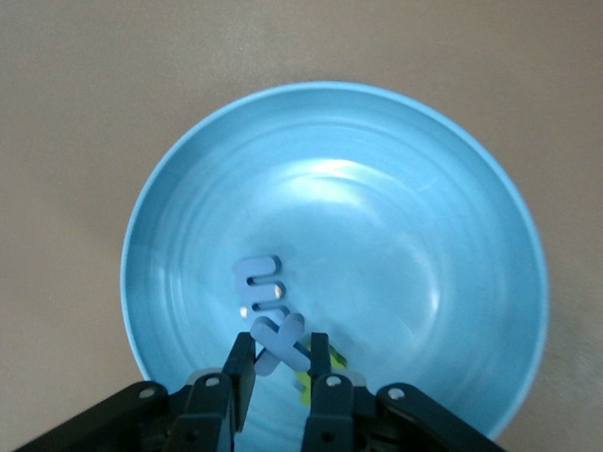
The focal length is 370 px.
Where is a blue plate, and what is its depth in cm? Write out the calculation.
Location: (402, 235)
Edges: (131, 218), (545, 277)
Size in pixels = √((545 − 131)² + (277 − 218)²) = 418 px
True size ≈ 18.8 cm
Depth = focal length × true size ÷ size in pixels = 370 × 18.8 ÷ 418 = 16.6 cm
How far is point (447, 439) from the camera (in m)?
0.091
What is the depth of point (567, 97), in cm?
16.4
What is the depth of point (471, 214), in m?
0.164
